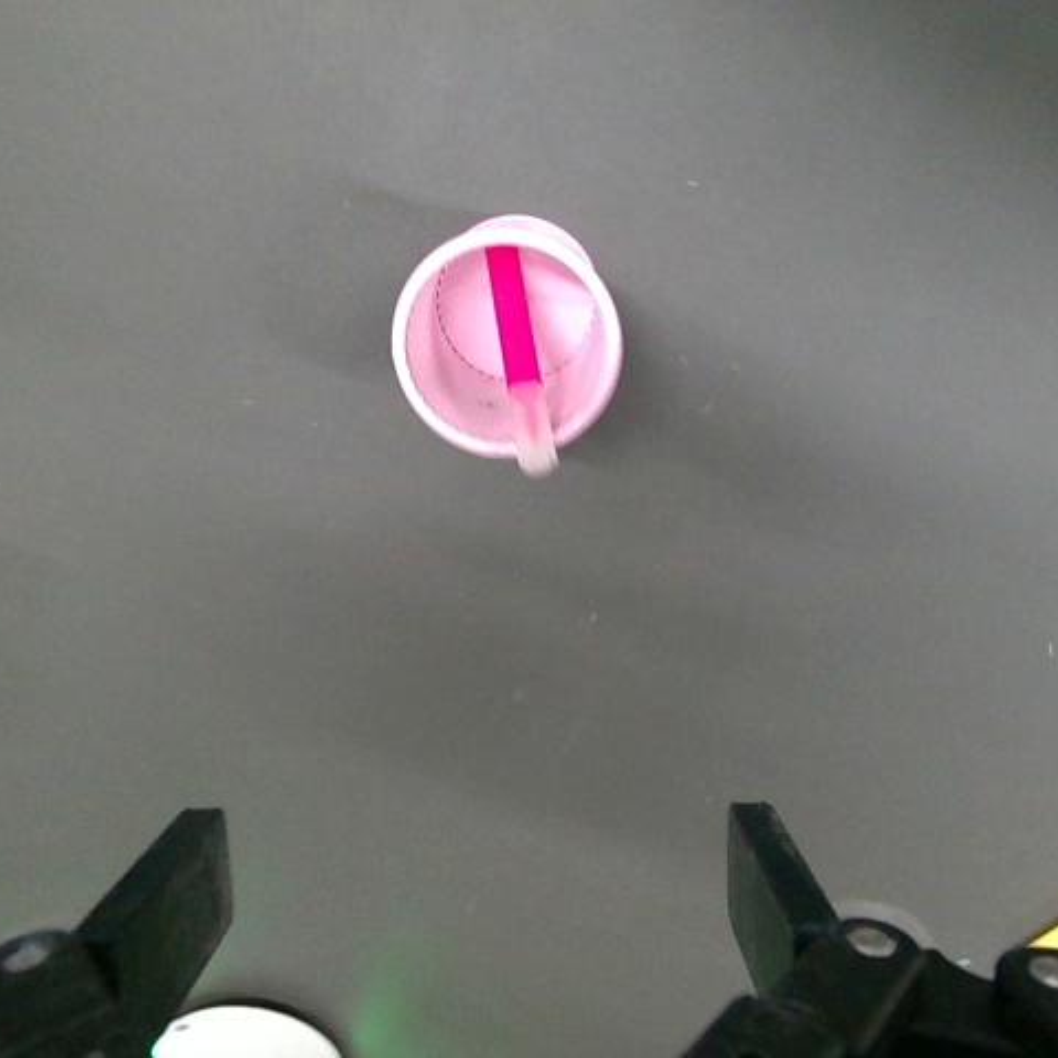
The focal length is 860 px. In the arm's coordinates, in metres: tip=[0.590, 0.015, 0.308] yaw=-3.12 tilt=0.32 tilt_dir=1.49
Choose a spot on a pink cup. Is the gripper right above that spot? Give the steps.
Pink cup: pixel (448, 353)
Where the gripper would land: (533, 422)
Error right in the image ≈ -0.038 m
Error up in the image ≈ 0.043 m
Image right, in the arm's axes = (cos(yaw), sin(yaw)) = (cos(-3.12), sin(-3.12)) = (-1.000, -0.022)
Image up, in the arm's axes = (-sin(yaw), cos(yaw)) = (0.022, -1.000)
Move = error right × image right + error up × image up = -0.038 × (-1.000, -0.022) + 0.043 × (0.022, -1.000) = (0.039, -0.042) m
Target = tip + move = (0.590, 0.015) + (0.039, -0.042) = (0.629, -0.027) m
Length of the move = √(0.039² + (-0.042)²) = 0.057 m
Lined up (within 0.02 m)? 0.057 ≥ 0.02, so no
